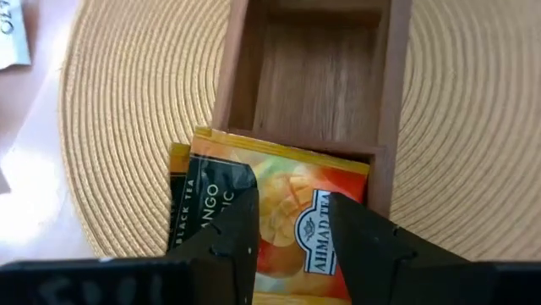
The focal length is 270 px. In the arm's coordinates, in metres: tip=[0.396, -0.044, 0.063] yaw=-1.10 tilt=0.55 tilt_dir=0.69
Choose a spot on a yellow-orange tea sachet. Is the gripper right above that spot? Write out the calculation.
Yellow-orange tea sachet: at (279, 199)
Going straight down, the gripper lands at: (298, 203)
Offset right in the picture ≈ -0.007 m
Offset up in the picture ≈ 0.001 m
Picture right, in the arm's axes = (cos(yaw), sin(yaw)) = (cos(-1.10), sin(-1.10)) = (0.454, -0.891)
Picture up, in the arm's axes = (-sin(yaw), cos(yaw)) = (0.891, 0.454)
Move = offset right × picture right + offset up × picture up = -0.007 × (0.454, -0.891) + 0.001 × (0.891, 0.454) = (-0.002, 0.007) m
Goal = tip + move = (0.396, -0.044) + (-0.002, 0.007) = (0.394, -0.037) m
Length of the move = √((-0.002)² + 0.007²) = 0.007 m
Lined up (within 0.02 m)? 0.007 < 0.02, so yes
